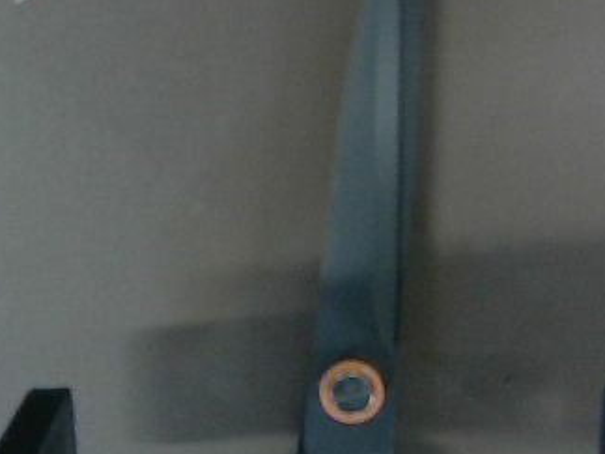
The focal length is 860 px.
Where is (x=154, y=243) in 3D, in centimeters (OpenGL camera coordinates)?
(-2.6, -0.3, -14.8)

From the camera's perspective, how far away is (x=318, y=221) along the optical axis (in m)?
0.146

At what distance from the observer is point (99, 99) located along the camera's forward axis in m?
0.144

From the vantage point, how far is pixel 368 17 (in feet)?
0.453

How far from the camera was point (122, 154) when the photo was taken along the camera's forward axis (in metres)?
0.145

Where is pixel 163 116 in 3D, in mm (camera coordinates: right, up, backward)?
(-23, 19, -144)

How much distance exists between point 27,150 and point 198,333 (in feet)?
0.142

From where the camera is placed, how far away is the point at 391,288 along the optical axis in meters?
0.146

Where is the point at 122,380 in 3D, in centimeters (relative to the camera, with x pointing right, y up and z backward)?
(-3.2, -2.7, -15.4)

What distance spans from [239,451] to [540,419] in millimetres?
52

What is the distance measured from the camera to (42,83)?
144 mm

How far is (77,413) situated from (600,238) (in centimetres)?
9.5

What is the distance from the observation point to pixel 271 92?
142mm

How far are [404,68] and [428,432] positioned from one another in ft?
0.205

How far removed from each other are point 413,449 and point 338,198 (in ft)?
0.150

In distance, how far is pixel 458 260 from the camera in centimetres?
14.6

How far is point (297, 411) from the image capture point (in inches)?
6.06

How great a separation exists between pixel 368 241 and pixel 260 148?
24 millimetres
